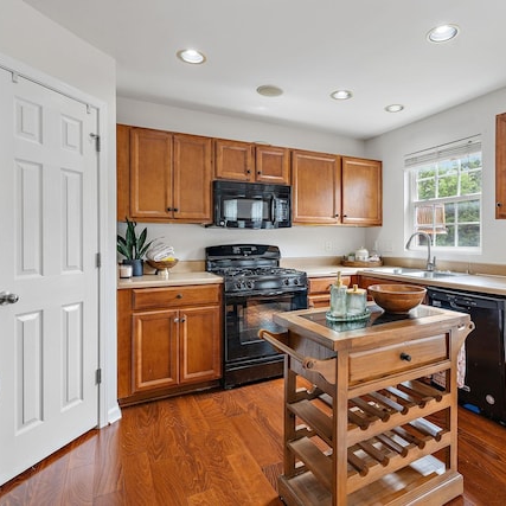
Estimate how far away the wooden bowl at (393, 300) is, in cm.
167.1
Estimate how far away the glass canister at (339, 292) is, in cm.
156.3
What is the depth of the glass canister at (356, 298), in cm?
158.4
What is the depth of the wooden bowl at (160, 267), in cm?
304.8
